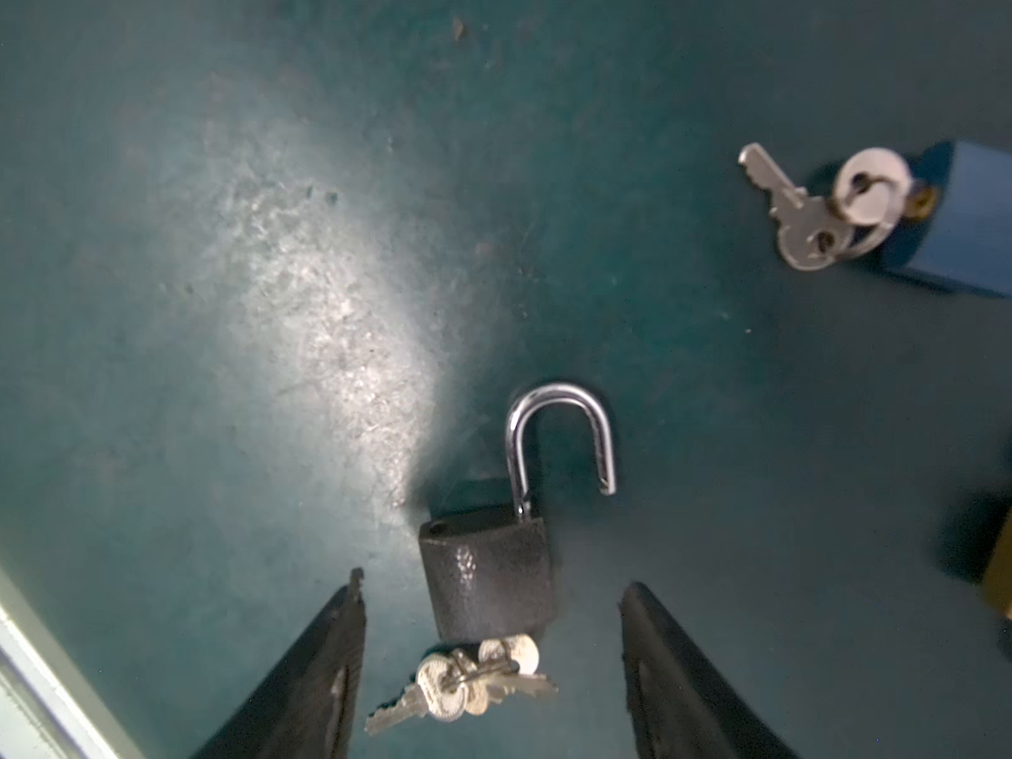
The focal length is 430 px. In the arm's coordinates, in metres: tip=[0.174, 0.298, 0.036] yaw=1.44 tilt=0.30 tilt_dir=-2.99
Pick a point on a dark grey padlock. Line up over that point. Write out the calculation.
Dark grey padlock: at (487, 577)
Going straight down, the gripper lands at: (492, 572)
Gap right in the picture ≈ -0.002 m
Gap up in the picture ≈ -0.001 m
Picture right, in the arm's axes = (cos(yaw), sin(yaw)) = (cos(1.44), sin(1.44)) = (0.130, 0.991)
Picture up, in the arm's axes = (-sin(yaw), cos(yaw)) = (-0.991, 0.130)
Move = gap right × picture right + gap up × picture up = -0.002 × (0.130, 0.991) + (-0.001) × (-0.991, 0.130) = (0.001, -0.002) m
Target = tip + move = (0.174, 0.298) + (0.001, -0.002) = (0.175, 0.296) m
Length of the move = √(0.001² + (-0.002)²) = 0.002 m
Already lined up (within 0.02 m)? 0.002 < 0.02, so yes
